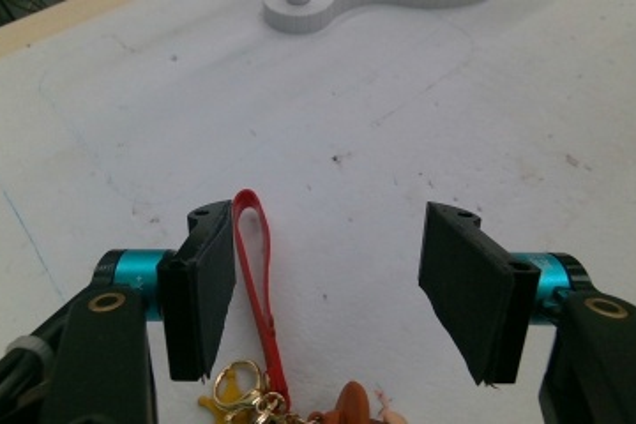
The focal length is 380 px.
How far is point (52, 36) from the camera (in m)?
0.312
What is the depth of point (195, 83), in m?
0.278
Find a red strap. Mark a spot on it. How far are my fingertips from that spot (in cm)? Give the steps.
Where the fingertips would meet: pixel (324, 237), depth ≈ 11.4 cm
Red strap: pixel (246, 198), depth ≈ 21.8 cm
Forward = object depth - fingertip depth = 21.8 - 11.4 = 10.4 cm
Right of the fingertips ≈ -3.5 cm
Down from the fingertips ≈ -1.5 cm
Straight-line distance = √(forward² + right² + down²) = √(10.4² + (-3.5)² + (-1.5)²) = 11.1 cm
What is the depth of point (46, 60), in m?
0.295
